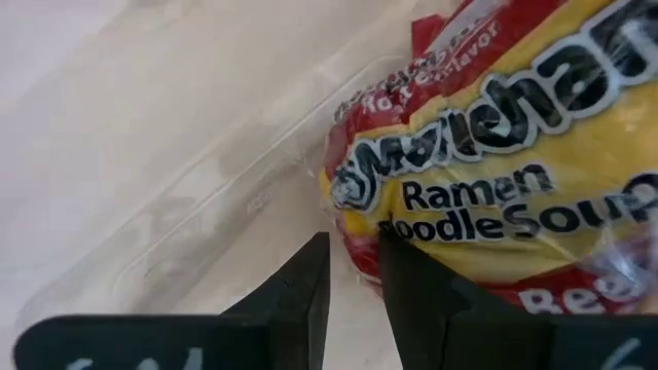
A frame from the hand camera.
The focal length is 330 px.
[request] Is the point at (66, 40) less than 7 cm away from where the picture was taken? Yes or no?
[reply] No.
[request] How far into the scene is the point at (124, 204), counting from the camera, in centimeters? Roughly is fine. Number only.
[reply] 13
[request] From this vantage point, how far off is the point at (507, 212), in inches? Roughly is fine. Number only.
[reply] 3
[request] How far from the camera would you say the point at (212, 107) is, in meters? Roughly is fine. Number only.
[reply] 0.14
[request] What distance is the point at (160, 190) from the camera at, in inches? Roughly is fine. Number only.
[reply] 5
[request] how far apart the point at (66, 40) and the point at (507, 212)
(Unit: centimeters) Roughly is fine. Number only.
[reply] 16
